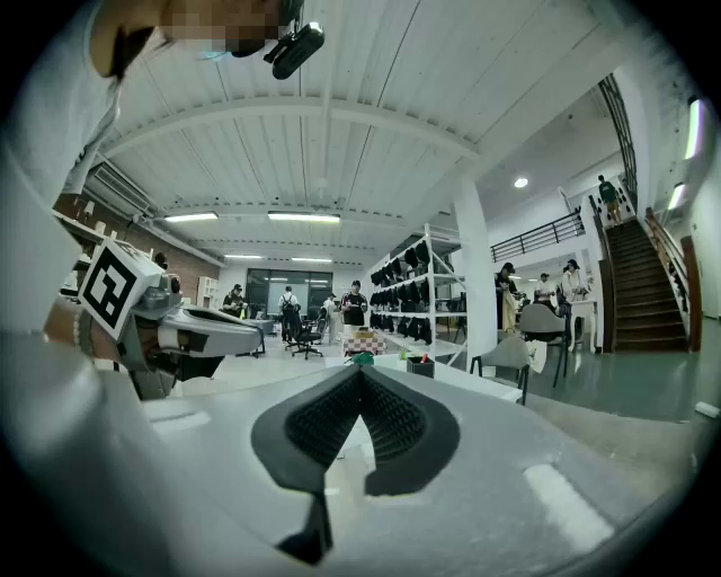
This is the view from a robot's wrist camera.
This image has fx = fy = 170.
Input: Less than 6m between the lens and the point at (x=266, y=356)? True or false?
Output: True
Input: Let me know whether the point at (x=217, y=177) is farther from the camera than 3.7m. True or false?
Output: False
Input: Quick one: depth of the point at (x=408, y=253) in m?
Output: 1.96m
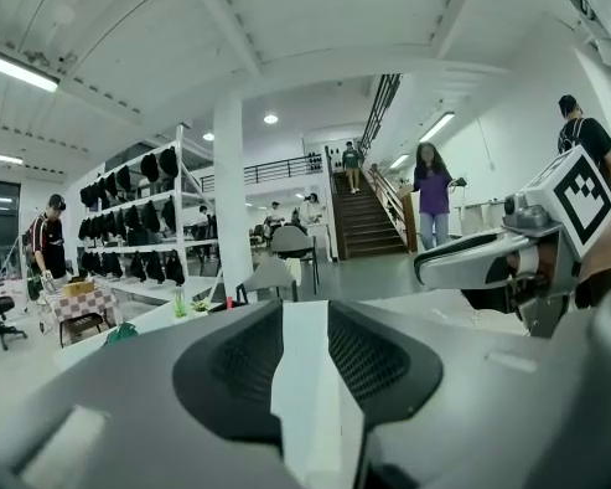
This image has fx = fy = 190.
Input: Less than 5m between the lens and the point at (x=433, y=119)? True or false?
Output: True
Input: Let me know whether the point at (x=153, y=91) is farther from the camera than 3m. True or false?
Output: False
Input: Quick one: depth of the point at (x=289, y=72) in m?
Output: 1.41m
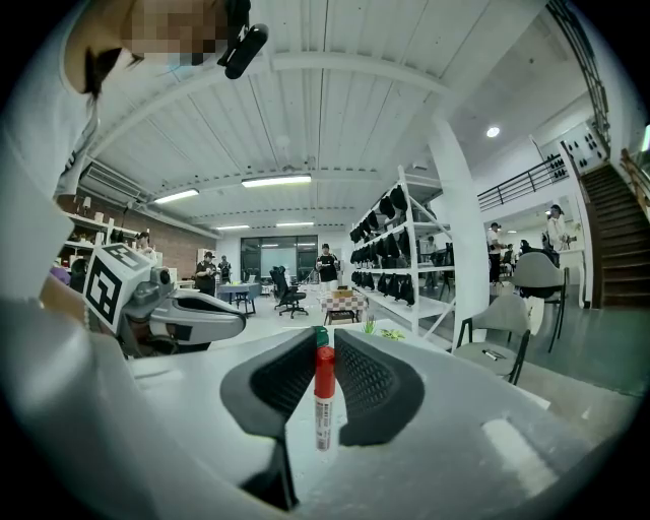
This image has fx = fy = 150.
Input: Less than 4m between the lens and the point at (x=283, y=153)? True or false?
Output: True
Input: Let me know whether the point at (x=284, y=193) is farther from the camera than 2m. True or false?
Output: True
Input: Quick one: depth of the point at (x=259, y=232) in m?
Output: 4.54m
